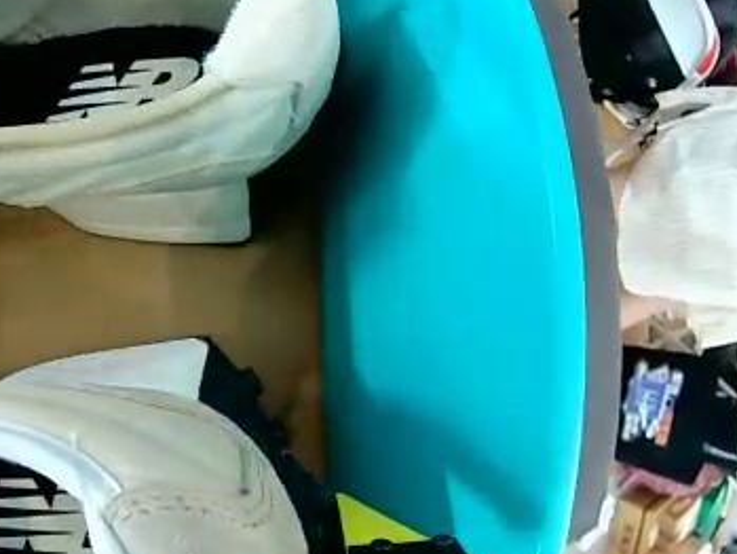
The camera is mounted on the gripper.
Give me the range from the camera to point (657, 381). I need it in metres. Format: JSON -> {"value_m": 0.98}
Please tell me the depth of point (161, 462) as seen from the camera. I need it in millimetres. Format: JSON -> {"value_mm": 66}
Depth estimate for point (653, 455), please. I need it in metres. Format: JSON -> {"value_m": 0.91}
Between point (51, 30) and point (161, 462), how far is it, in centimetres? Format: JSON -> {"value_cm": 16}
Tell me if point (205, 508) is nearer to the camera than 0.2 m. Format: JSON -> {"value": true}
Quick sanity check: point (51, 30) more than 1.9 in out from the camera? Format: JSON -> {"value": true}
